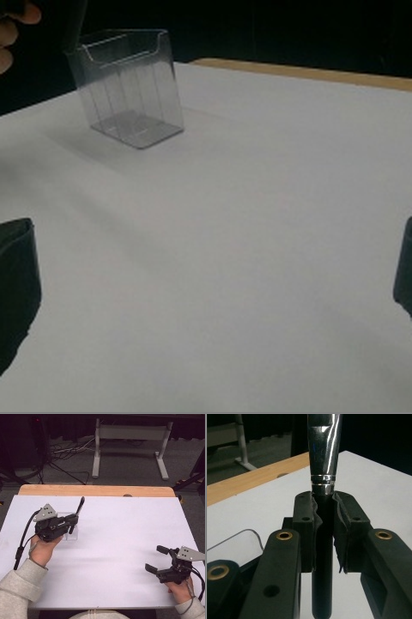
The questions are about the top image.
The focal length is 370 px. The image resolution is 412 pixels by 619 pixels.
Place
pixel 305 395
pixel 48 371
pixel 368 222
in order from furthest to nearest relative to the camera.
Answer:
pixel 368 222
pixel 48 371
pixel 305 395

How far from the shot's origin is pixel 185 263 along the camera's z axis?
0.23 m

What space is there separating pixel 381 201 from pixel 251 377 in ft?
0.50

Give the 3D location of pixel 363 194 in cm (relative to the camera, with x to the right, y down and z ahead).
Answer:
(10.8, -0.8, 26.4)

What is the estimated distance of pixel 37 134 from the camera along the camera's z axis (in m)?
0.45

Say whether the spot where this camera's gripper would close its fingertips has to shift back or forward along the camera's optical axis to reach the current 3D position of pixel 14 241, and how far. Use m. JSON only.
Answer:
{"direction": "back", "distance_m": 0.040}

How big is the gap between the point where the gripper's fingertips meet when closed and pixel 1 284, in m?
0.06

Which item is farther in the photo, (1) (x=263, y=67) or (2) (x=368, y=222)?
(1) (x=263, y=67)

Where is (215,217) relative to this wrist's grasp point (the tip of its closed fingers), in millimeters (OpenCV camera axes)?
(5, 1, 152)

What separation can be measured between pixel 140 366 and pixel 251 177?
0.18m

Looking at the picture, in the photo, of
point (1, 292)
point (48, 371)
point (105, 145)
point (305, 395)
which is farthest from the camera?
point (105, 145)

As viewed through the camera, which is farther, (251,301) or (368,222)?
(368,222)

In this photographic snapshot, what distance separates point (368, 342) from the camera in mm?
170

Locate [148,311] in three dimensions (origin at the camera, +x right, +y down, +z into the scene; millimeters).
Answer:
(-31, 57, 199)

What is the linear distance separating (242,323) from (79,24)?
0.828 feet

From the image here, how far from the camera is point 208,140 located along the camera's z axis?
0.37m

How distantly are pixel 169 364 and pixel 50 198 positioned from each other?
203mm

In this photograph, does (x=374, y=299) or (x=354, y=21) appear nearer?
(x=374, y=299)

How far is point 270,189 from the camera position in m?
0.28

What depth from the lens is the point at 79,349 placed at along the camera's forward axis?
0.602 feet

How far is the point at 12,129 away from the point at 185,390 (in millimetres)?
441

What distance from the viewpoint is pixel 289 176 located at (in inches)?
11.70

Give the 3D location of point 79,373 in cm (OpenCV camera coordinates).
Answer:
(-6.0, 7.9, 17.2)

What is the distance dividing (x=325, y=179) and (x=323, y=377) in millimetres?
162

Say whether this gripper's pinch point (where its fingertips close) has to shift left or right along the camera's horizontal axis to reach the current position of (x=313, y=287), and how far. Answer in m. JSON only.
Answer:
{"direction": "right", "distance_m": 0.055}

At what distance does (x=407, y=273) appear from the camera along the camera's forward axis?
0.09 meters

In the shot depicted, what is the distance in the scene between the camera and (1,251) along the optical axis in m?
0.07
